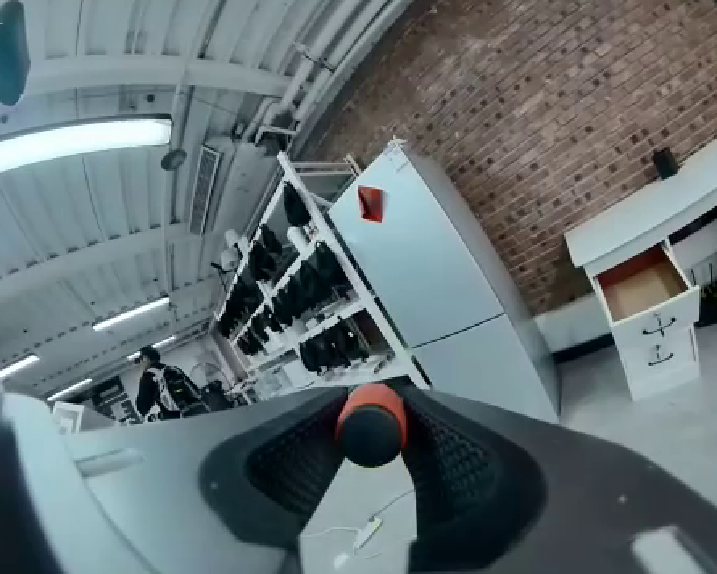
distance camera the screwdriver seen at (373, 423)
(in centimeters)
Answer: About 8.7 centimetres from the camera.
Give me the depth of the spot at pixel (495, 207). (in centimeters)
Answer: Somewhere near 132.4 centimetres.
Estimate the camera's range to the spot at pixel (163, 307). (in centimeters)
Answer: 357.0 centimetres from the camera.
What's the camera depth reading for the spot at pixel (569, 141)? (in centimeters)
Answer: Around 91.8 centimetres.
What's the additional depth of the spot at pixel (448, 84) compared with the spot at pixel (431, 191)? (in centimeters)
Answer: That's about 26.4 centimetres.
